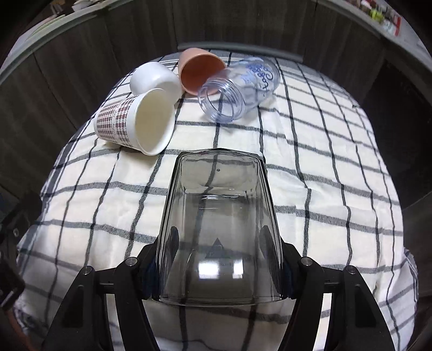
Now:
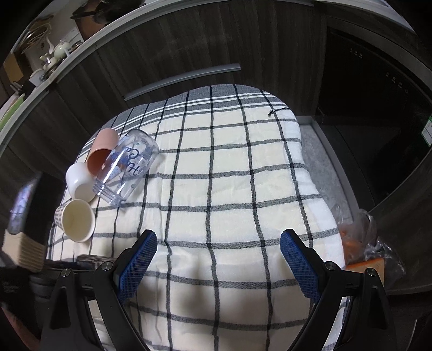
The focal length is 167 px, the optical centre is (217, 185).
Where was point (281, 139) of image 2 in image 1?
[364, 128]
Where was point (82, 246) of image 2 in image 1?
[135, 166]
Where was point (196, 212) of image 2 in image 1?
[323, 155]
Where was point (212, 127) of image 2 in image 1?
[314, 95]
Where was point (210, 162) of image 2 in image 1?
[322, 120]
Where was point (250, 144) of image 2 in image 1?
[346, 121]
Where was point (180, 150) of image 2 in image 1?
[290, 99]
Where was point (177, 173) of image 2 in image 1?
[295, 116]
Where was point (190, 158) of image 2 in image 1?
[303, 110]
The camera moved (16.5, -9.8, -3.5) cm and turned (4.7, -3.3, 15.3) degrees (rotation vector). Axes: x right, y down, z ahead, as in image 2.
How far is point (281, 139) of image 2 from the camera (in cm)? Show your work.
Same point in image 1: (364, 128)
Lens distortion: too large to triangulate
Depth by eye ~ 25.3 cm
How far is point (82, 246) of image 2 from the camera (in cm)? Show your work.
Same point in image 1: (135, 166)
Lens distortion: too large to triangulate
Depth by eye ~ 21.6 cm
